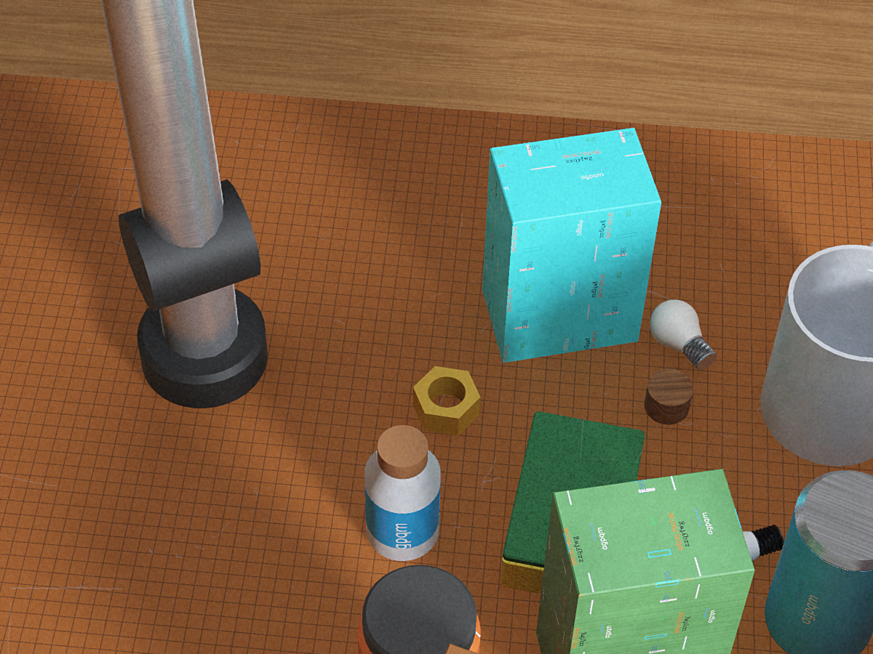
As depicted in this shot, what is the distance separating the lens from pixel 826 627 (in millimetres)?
1119

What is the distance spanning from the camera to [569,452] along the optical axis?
120.4cm

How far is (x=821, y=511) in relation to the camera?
108.3cm

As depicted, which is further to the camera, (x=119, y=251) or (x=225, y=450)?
(x=119, y=251)

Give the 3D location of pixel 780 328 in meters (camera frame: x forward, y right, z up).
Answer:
(1.208, 0.216, -0.001)

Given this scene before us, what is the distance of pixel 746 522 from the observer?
4.005 ft

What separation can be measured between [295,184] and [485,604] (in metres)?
0.366

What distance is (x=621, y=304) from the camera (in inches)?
49.91

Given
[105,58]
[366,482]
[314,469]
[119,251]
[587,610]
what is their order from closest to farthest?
[587,610]
[366,482]
[314,469]
[119,251]
[105,58]

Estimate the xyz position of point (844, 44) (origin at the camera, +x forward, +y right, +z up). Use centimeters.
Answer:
(253.2, 53.6, 37.2)

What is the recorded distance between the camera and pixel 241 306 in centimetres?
127.5

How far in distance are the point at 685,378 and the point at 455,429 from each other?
155 mm

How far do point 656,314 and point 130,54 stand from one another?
0.416 metres

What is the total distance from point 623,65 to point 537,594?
4.658ft

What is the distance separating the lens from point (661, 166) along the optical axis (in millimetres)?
1403

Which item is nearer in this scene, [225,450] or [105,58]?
[225,450]

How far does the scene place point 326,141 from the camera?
141.3 cm
